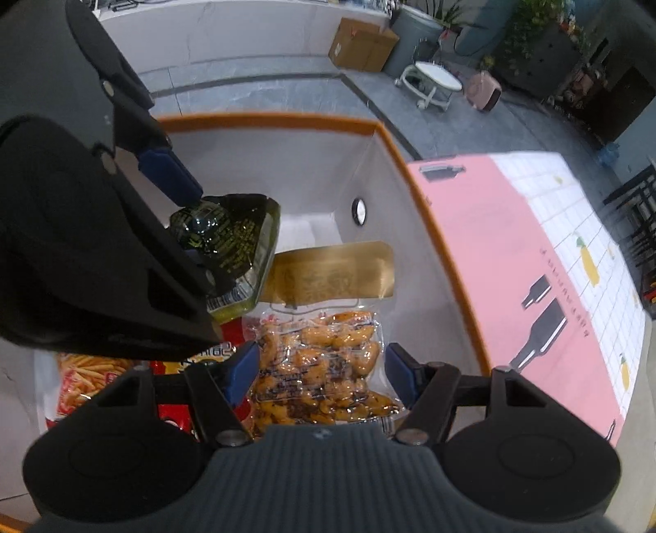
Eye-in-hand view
Input: Estimate the camera's range to pixel (x=543, y=316).
1) 0.08 m
2) 0.33 m
3) 0.16 m
4) 0.67 m
Output: 2)
Input: Compute the depth difference, pixel (x=436, y=354) minus pixel (x=155, y=390).
1) 0.10 m
2) 0.20 m
3) 0.42 m
4) 0.85 m
Output: 1)
Input: What's the spatial distance between pixel (x=436, y=354) and pixel (x=461, y=35)?
1) 2.73 m
2) 5.81 m
3) 8.47 m
4) 3.98 m
Output: 1)
Input: Say how far pixel (x=551, y=300) is from pixel (x=155, y=390).
1) 0.47 m
2) 0.30 m
Output: 1)
Input: Depth estimate for pixel (x=566, y=325), please.
1) 0.10 m
2) 0.23 m
3) 0.15 m
4) 0.34 m
Output: 4)
Input: How far from the camera would you say pixel (x=551, y=300) is?
1) 0.20 m
2) 0.35 m
Output: 2)
